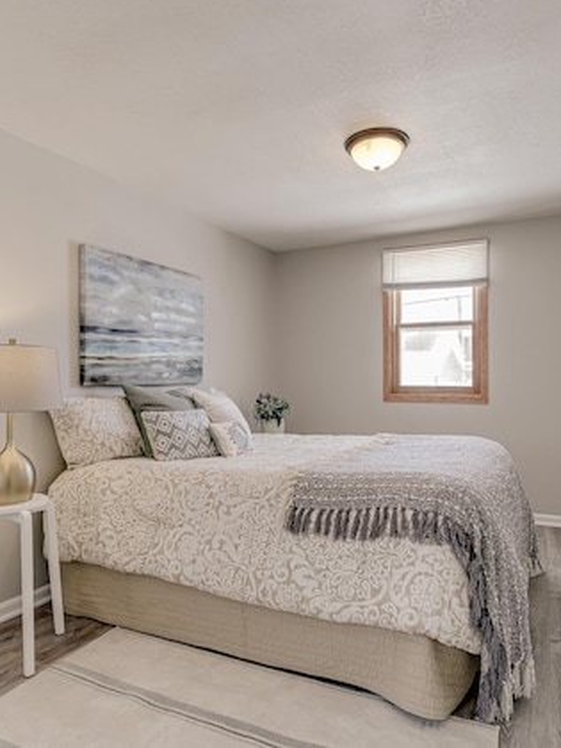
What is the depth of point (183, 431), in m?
2.718
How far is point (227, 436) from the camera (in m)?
2.918
